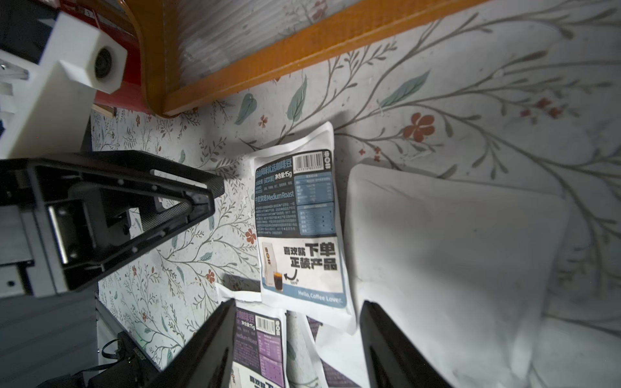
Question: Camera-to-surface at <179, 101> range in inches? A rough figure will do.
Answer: About 9 inches

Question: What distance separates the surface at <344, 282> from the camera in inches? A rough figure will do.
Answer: About 6 inches

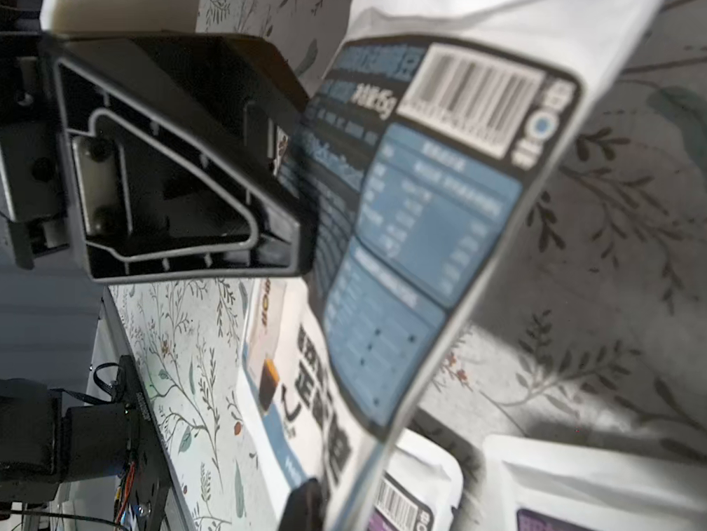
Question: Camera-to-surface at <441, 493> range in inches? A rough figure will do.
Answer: About 6 inches

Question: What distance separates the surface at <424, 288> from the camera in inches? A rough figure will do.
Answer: About 3 inches

